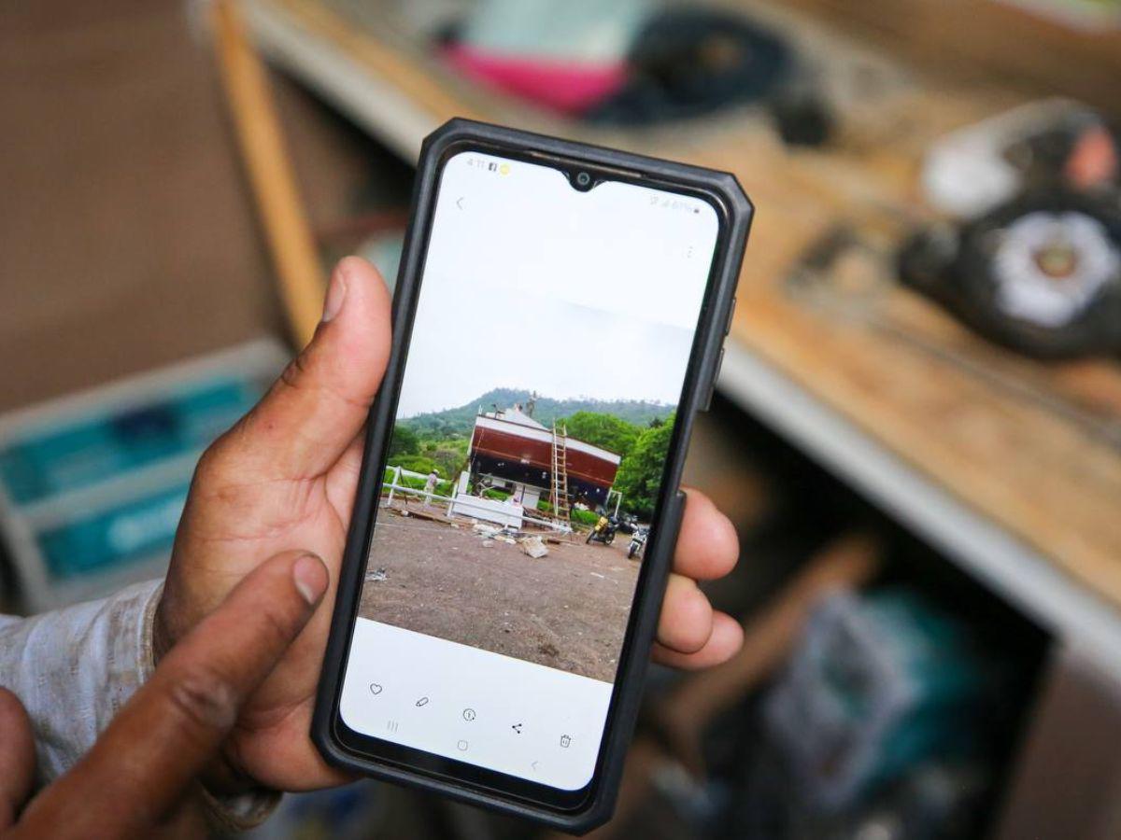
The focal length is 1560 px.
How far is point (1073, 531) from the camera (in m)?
0.486
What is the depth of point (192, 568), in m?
0.386
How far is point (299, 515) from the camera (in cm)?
40.0
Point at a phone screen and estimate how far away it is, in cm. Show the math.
Pixel: (523, 465)
Edges: (465, 761), (582, 191)
Size in the image = √((582 − 465)² + (761 − 191)²) = 582 px
Physical size ≈ 14.2 cm
Depth = focal length × physical size / size in the image = 1560 × 14.2 / 582 = 38.1 cm
